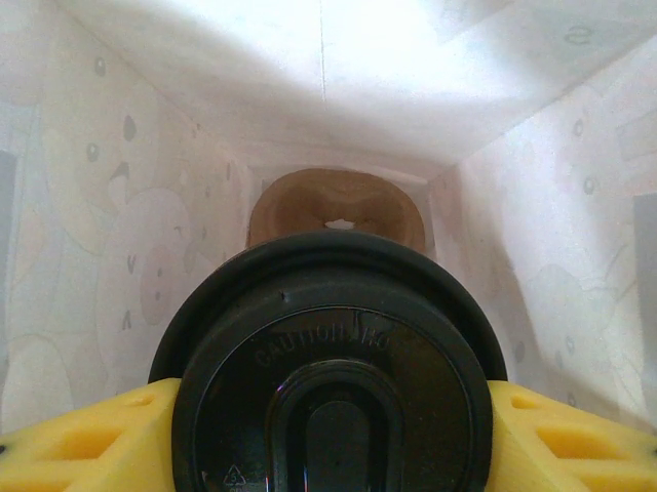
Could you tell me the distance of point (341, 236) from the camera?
0.094 m

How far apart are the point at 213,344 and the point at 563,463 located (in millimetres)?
63

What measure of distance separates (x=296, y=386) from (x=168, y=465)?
0.032m

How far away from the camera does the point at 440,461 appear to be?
8.3 cm

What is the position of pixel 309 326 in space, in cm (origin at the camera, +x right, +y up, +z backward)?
(-0.4, -1.6, -8.1)

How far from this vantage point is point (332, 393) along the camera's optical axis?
8.2cm

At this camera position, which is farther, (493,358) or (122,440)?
(493,358)

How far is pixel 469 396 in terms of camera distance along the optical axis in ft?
0.269

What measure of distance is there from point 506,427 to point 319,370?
0.119 feet

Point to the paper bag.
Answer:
(93, 204)

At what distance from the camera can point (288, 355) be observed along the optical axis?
0.268ft

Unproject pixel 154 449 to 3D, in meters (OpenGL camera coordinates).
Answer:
(-0.034, -0.039, -0.077)

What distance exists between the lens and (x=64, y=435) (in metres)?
0.070

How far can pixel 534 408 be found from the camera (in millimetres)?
77

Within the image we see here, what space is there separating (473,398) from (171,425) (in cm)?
6.2

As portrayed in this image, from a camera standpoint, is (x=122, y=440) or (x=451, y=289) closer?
(x=122, y=440)

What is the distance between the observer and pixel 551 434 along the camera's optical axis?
69 mm

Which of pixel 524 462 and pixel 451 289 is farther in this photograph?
pixel 451 289
